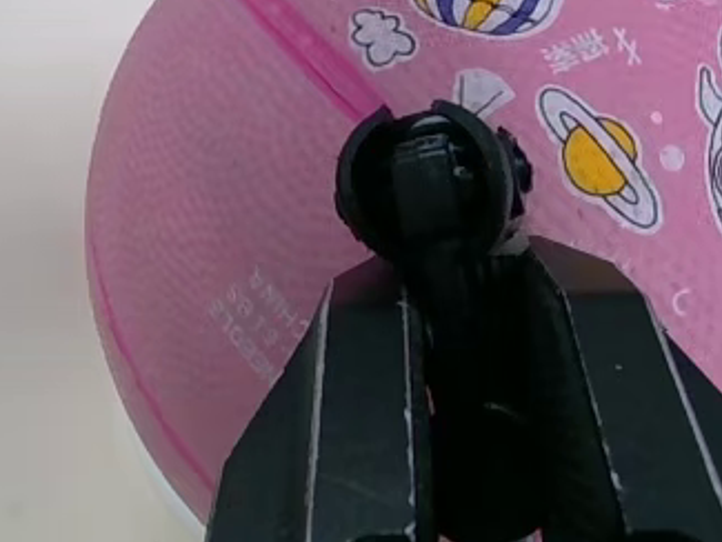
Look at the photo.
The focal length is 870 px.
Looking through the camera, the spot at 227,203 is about 0.119 meters away.
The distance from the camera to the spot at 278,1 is 0.122 meters.
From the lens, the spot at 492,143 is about 0.087 meters away.
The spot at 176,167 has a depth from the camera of 0.126 meters.
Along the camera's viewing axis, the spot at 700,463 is 0.063 meters out.
